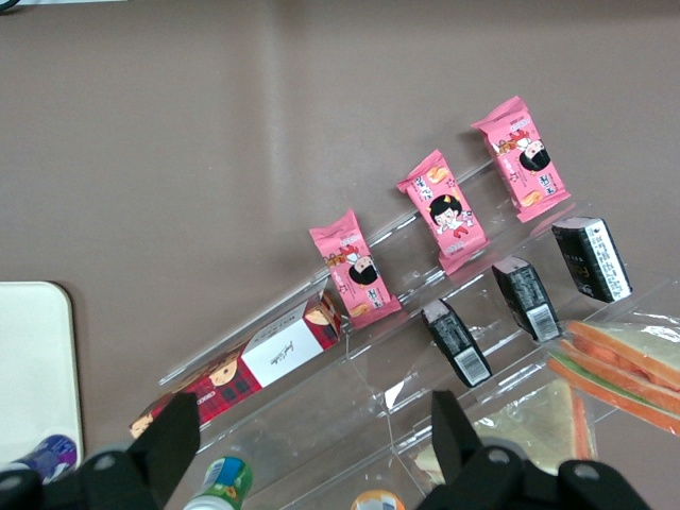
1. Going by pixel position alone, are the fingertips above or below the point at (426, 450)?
above
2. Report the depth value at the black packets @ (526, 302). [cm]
around 36.1 centimeters
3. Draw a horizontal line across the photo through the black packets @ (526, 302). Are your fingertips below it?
yes
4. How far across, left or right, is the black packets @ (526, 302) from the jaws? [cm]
right 16.9 centimeters
